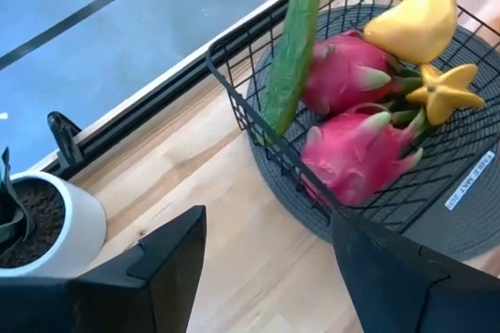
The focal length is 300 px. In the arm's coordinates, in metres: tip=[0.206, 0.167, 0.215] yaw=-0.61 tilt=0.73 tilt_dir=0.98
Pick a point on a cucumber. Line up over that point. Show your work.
Cucumber: at (293, 52)
Where the gripper would land: (261, 266)
Error right in the picture ≈ 0.033 m
Error up in the picture ≈ 0.192 m
Picture right, in the arm's axes = (cos(yaw), sin(yaw)) = (cos(-0.61), sin(-0.61)) = (0.820, -0.573)
Picture up, in the arm's axes = (-sin(yaw), cos(yaw)) = (0.573, 0.820)
Move = error right × picture right + error up × picture up = 0.033 × (0.820, -0.573) + 0.192 × (0.573, 0.820) = (0.137, 0.139) m
Target = tip + move = (0.206, 0.167) + (0.137, 0.139) = (0.343, 0.306) m
Length of the move = √(0.137² + 0.139²) = 0.195 m
Lined up before the move (within 0.02 m)? 0.195 ≥ 0.02, so no
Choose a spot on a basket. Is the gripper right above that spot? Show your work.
Basket: at (456, 144)
Where the gripper would land: (261, 266)
Error right in the picture ≈ 0.245 m
Error up in the picture ≈ 0.142 m
Picture right, in the arm's axes = (cos(yaw), sin(yaw)) = (cos(-0.61), sin(-0.61)) = (0.820, -0.573)
Picture up, in the arm's axes = (-sin(yaw), cos(yaw)) = (0.573, 0.820)
Move = error right × picture right + error up × picture up = 0.245 × (0.820, -0.573) + 0.142 × (0.573, 0.820) = (0.282, -0.024) m
Target = tip + move = (0.206, 0.167) + (0.282, -0.024) = (0.488, 0.143) m
Length of the move = √(0.282² + (-0.024)²) = 0.283 m
Lined up (within 0.02 m)? 0.283 ≥ 0.02, so no
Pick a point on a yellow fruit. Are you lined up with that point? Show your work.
Yellow fruit: at (410, 31)
Where the gripper would land: (261, 266)
Error right in the picture ≈ 0.164 m
Error up in the picture ≈ 0.234 m
Picture right, in the arm's axes = (cos(yaw), sin(yaw)) = (cos(-0.61), sin(-0.61)) = (0.820, -0.573)
Picture up, in the arm's axes = (-sin(yaw), cos(yaw)) = (0.573, 0.820)
Move = error right × picture right + error up × picture up = 0.164 × (0.820, -0.573) + 0.234 × (0.573, 0.820) = (0.269, 0.098) m
Target = tip + move = (0.206, 0.167) + (0.269, 0.098) = (0.475, 0.265) m
Length of the move = √(0.269² + 0.098²) = 0.286 m
Lined up (within 0.02 m)? 0.286 ≥ 0.02, so no
